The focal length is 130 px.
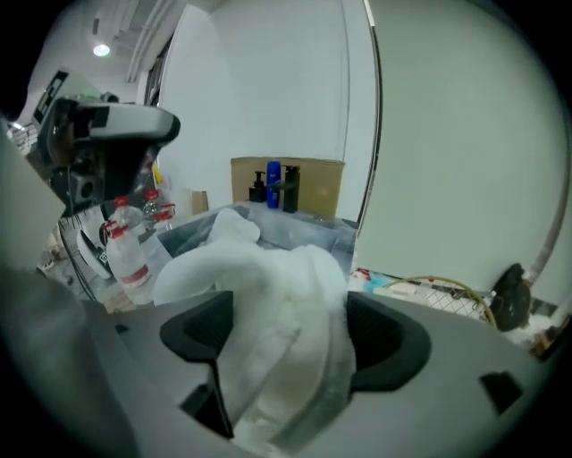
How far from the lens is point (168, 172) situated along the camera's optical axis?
128.2 centimetres

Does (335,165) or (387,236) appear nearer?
(335,165)

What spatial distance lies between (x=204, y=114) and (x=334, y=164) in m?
0.970

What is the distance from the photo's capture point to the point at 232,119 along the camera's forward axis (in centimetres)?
60.3

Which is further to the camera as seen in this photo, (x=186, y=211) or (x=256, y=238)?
(x=186, y=211)

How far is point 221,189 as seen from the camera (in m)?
0.833

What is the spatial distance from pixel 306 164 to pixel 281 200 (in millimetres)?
175

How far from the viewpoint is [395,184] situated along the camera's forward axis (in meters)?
0.483

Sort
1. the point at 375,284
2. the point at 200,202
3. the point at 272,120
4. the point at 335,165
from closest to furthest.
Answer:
1. the point at 335,165
2. the point at 272,120
3. the point at 375,284
4. the point at 200,202

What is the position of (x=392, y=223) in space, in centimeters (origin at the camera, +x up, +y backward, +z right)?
(1.8, -53.8, 50.3)

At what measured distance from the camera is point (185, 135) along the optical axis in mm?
879

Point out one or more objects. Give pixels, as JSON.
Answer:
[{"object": "towel", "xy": [269, 295]}]

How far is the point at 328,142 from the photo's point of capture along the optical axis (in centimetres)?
44.2

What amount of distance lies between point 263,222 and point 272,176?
173 millimetres

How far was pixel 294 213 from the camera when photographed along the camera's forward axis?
19.27 inches

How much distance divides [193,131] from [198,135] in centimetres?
10.5

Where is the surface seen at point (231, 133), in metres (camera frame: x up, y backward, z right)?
(0.526, -0.642, -0.309)

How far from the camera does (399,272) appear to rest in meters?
0.583
